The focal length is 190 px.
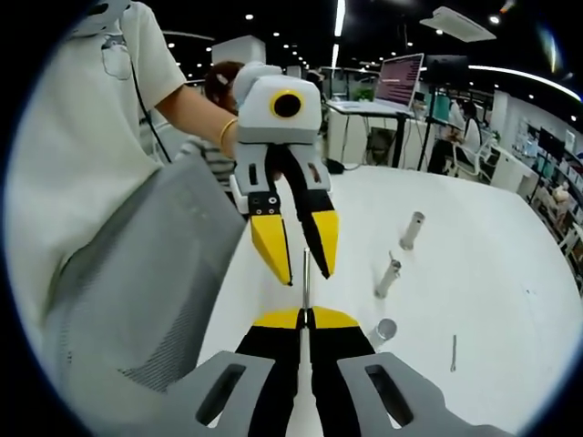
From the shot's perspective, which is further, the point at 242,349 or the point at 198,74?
the point at 198,74

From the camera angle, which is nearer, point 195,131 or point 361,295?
point 361,295

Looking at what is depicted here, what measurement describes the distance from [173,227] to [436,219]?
1.564 feet

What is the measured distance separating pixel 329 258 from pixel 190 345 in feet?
0.729

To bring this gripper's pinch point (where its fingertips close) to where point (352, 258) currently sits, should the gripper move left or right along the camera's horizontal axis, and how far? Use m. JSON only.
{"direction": "right", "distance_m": 0.072}

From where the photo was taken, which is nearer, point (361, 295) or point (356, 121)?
point (361, 295)

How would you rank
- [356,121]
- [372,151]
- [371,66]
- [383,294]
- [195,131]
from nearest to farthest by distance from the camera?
[383,294]
[195,131]
[356,121]
[372,151]
[371,66]

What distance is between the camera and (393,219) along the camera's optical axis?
0.341 metres

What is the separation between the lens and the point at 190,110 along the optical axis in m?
0.236

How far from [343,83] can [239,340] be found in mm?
5495

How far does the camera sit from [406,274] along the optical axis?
245 mm

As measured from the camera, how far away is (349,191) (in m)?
0.423

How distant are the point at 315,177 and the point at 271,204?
51mm

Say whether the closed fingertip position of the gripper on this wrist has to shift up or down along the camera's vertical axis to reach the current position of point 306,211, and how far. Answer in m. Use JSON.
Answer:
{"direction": "up", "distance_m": 0.070}

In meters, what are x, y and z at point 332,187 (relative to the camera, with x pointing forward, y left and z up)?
(0.439, -0.075, 0.083)

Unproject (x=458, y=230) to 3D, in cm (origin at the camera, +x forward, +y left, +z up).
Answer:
(31.0, -33.6, -1.7)

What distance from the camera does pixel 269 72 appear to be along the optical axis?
13.6 centimetres

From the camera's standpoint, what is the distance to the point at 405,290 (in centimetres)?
22.4

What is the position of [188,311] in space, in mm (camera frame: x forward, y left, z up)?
(207, 150, -119)

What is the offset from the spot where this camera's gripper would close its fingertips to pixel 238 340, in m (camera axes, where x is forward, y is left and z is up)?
(0.055, 0.074, -0.071)

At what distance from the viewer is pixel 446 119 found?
1.170 m

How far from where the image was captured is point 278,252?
11.8 cm

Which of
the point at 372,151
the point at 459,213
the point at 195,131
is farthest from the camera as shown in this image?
the point at 372,151

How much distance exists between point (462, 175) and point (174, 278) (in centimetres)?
276.9

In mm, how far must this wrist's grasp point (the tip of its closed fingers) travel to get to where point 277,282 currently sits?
126

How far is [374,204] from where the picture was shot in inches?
15.04

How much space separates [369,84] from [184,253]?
5.725 meters
